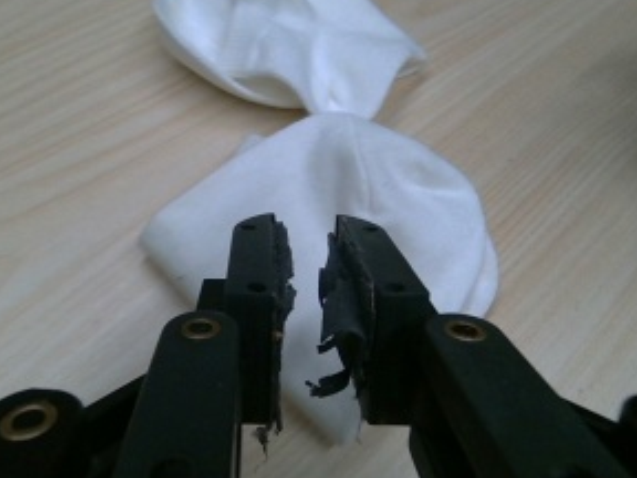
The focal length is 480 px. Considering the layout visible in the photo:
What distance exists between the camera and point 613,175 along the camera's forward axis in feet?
0.651

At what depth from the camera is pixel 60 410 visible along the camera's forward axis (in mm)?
57

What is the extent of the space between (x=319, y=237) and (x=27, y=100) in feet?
0.409

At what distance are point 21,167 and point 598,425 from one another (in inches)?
6.72

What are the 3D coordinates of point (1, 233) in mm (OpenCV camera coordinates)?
(-100, -2, 141)

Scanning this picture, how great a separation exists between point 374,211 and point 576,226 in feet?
0.274

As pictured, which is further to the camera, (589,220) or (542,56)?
(542,56)

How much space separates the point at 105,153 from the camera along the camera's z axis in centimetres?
16.3

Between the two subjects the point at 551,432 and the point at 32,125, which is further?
the point at 32,125

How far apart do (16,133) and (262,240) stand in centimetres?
12.4

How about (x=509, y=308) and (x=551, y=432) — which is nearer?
(x=551, y=432)

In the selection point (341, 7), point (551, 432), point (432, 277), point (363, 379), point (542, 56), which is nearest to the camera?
point (551, 432)

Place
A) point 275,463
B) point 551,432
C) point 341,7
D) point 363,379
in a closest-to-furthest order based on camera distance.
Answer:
point 551,432
point 363,379
point 275,463
point 341,7

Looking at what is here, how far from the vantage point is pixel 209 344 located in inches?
2.62

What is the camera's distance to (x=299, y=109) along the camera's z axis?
0.188 m

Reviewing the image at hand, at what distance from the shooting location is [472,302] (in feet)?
0.493

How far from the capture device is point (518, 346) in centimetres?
15.4

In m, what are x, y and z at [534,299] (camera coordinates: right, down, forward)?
(0.069, 0.020, 0.163)

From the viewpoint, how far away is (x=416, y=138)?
19.1 cm

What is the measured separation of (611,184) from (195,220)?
159 millimetres

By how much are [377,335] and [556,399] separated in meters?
0.027

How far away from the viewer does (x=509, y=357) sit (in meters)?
0.069

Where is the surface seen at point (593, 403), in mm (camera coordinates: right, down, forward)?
(79, 48, 149)
